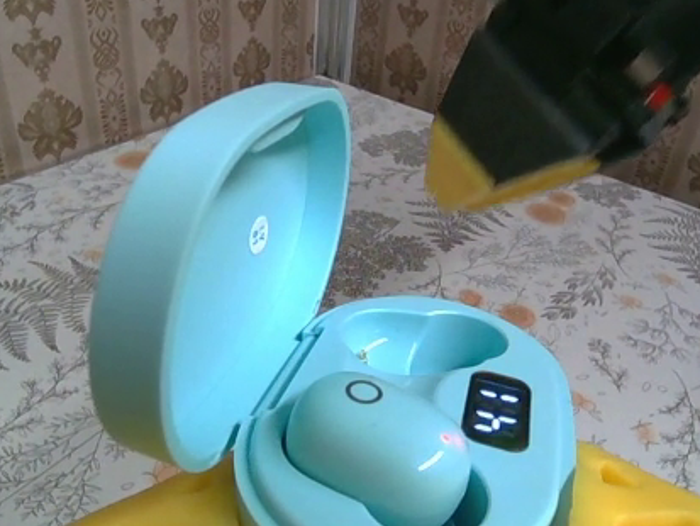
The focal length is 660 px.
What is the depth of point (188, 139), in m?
0.071
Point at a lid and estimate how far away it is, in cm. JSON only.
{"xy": [222, 243], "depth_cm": 9.0}
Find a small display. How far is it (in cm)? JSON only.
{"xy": [497, 401], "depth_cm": 8.7}
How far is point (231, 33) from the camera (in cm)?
80.5
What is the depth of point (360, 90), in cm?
88.7
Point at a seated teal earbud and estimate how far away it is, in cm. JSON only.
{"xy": [366, 438], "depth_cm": 7.1}
